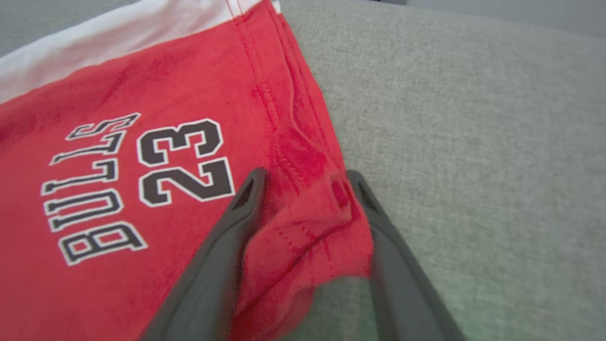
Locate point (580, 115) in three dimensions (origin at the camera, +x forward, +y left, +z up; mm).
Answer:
(104, -124, 24)

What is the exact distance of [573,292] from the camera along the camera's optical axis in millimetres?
77

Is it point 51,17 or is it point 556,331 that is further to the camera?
point 51,17

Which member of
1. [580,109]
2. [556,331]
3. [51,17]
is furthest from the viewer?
[51,17]

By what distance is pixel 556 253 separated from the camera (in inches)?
3.21

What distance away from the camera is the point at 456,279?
83 mm

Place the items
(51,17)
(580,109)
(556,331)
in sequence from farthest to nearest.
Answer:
(51,17), (580,109), (556,331)

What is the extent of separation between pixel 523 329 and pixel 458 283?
0.02 m

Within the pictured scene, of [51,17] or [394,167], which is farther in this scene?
[51,17]

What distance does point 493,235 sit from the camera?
8.7cm

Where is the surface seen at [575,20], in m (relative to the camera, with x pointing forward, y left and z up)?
(0.307, -0.369, 0.203)

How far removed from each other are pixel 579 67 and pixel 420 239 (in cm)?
12.9

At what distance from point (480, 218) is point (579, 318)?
1.65 inches

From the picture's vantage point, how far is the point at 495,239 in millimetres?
86

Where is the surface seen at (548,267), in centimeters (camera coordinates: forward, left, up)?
(8.0, -8.2, -3.2)

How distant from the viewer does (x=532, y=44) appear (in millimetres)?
126

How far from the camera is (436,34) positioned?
0.432 feet

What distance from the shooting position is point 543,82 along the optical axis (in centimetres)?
11.3

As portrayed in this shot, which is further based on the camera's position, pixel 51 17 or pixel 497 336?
pixel 51 17

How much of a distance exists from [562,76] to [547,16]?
33.5 cm

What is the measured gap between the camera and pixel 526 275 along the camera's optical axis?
8.0 centimetres

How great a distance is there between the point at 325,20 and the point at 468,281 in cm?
14.3

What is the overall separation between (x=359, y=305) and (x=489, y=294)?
1.67 inches
